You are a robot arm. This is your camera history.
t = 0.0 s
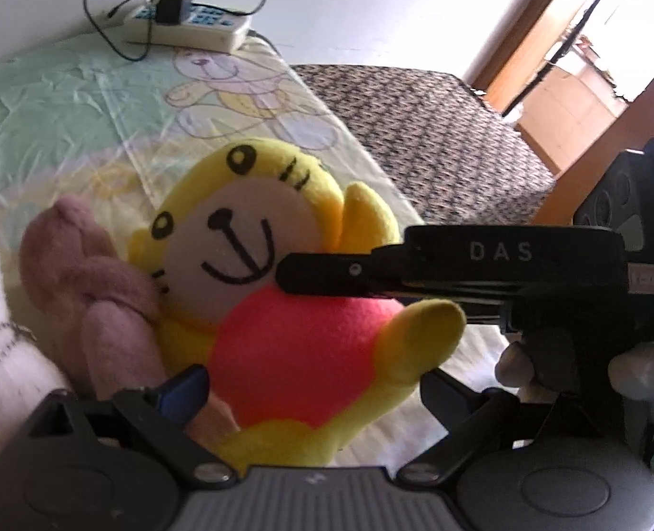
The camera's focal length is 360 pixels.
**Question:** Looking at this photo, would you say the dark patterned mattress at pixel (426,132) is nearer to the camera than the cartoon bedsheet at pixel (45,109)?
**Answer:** no

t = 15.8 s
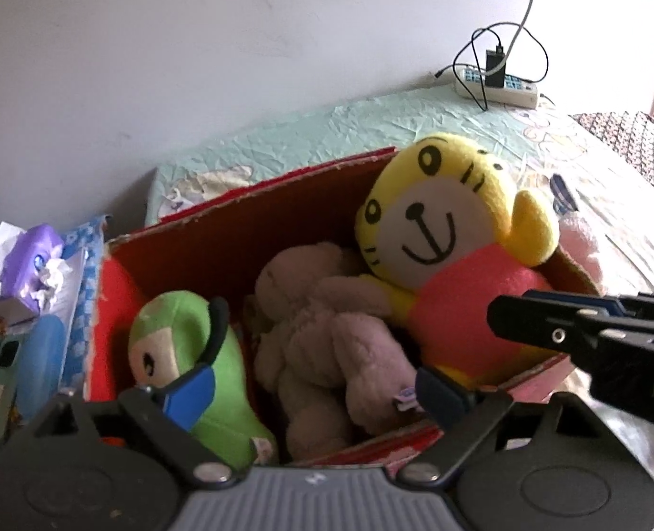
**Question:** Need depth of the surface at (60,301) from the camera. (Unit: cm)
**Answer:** In this image, the depth of the surface at (60,301) is roughly 39.5 centimetres.

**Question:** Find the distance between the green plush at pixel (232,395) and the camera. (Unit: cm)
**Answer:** From the lens, the green plush at pixel (232,395) is about 18.0 centimetres away.

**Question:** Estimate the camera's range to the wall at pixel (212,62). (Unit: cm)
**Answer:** The image puts the wall at pixel (212,62) at a depth of 48.8 centimetres.

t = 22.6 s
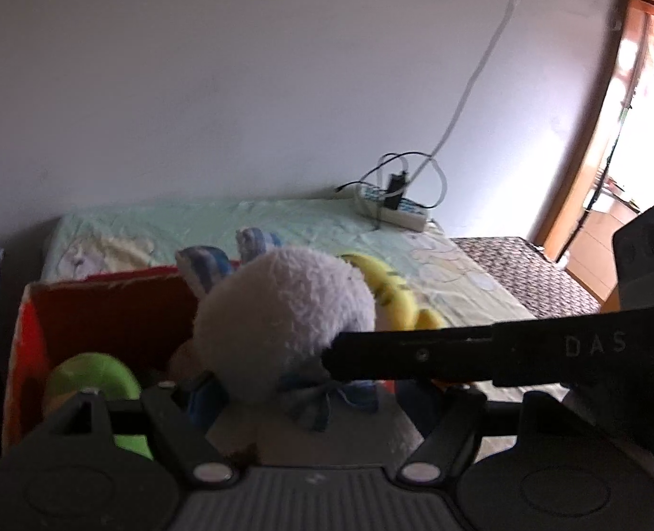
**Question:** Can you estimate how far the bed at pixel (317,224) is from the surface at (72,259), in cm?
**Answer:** A straight line from the surface at (72,259) to the bed at pixel (317,224) would be 42.4 centimetres long.

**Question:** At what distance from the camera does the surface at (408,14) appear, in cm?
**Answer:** The estimated depth of the surface at (408,14) from the camera is 58.2 centimetres.

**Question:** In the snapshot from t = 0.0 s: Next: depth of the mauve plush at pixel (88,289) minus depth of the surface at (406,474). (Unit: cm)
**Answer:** Subtracting the depth of the surface at (406,474) from that of the mauve plush at pixel (88,289) gives 8.5 centimetres.

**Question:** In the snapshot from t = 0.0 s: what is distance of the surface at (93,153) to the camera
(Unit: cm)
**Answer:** Seen from the camera, the surface at (93,153) lies at a depth of 24.2 centimetres.

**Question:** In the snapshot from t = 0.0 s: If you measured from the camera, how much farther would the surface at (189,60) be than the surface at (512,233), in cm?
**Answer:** The range offset of the surface at (189,60) beyond the surface at (512,233) is 25.3 centimetres.

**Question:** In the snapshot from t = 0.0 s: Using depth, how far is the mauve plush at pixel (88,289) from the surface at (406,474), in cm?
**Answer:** The mauve plush at pixel (88,289) and the surface at (406,474) sit about 15.8 centimetres from each other.

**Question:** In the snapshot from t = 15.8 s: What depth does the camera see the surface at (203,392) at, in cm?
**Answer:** The depth at the surface at (203,392) is 12.3 centimetres.

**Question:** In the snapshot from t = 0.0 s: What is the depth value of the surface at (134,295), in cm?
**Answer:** From where the picture was taken, the surface at (134,295) is about 14.9 centimetres away.

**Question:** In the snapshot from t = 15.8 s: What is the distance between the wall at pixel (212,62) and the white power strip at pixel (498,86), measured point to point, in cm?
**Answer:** From the wall at pixel (212,62) to the white power strip at pixel (498,86) it is 49.5 centimetres.

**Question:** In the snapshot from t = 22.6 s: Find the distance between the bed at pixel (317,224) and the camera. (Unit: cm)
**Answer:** The bed at pixel (317,224) lies at roughly 65.4 centimetres from the camera.

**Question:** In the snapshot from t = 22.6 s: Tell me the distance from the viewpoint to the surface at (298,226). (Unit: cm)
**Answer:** The image puts the surface at (298,226) at a depth of 62.9 centimetres.

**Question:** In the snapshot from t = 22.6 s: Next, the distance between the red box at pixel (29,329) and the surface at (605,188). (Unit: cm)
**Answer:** The 3D distance between the red box at pixel (29,329) and the surface at (605,188) comes to 228.2 centimetres.

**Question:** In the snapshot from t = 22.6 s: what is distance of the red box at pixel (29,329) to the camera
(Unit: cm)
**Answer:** The camera sees the red box at pixel (29,329) at a depth of 17.5 centimetres.

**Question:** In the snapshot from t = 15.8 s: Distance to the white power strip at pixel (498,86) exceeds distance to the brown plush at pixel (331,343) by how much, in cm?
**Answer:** The extra depth of the white power strip at pixel (498,86) over the brown plush at pixel (331,343) is 33.8 centimetres.

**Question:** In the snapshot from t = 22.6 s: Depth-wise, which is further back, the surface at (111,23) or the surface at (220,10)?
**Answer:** Of the pair the surface at (111,23) and the surface at (220,10), the one farther out is the surface at (220,10).

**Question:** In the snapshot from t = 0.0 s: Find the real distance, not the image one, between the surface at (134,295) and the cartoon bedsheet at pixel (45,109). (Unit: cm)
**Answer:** A string stretched from the surface at (134,295) to the cartoon bedsheet at pixel (45,109) would measure 27.8 centimetres.

